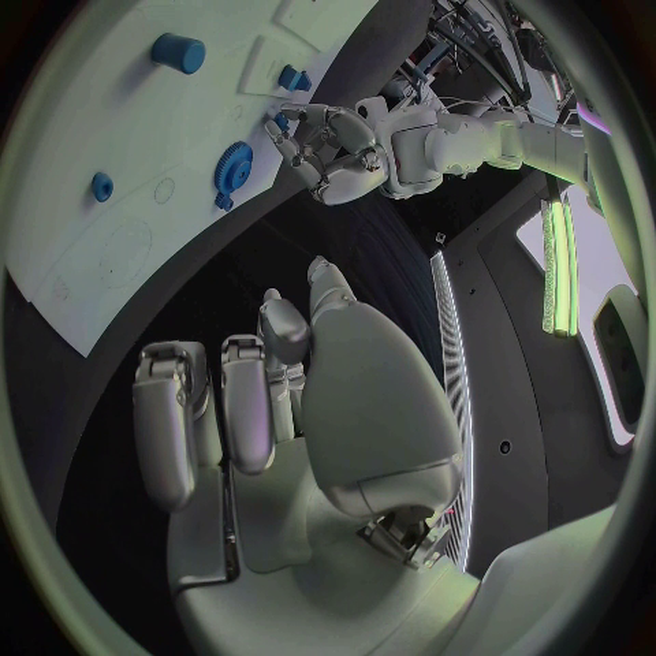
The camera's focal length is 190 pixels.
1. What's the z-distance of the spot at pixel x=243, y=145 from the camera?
17.1 centimetres.
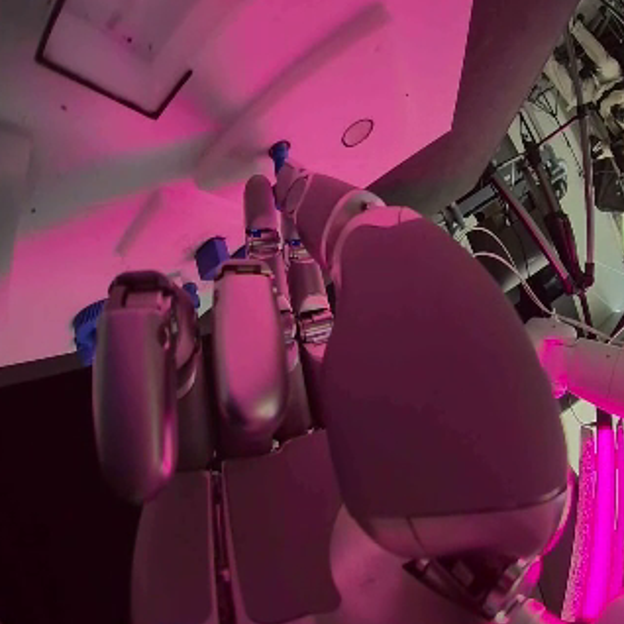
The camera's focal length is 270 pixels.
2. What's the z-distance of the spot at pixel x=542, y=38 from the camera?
10.9 centimetres.
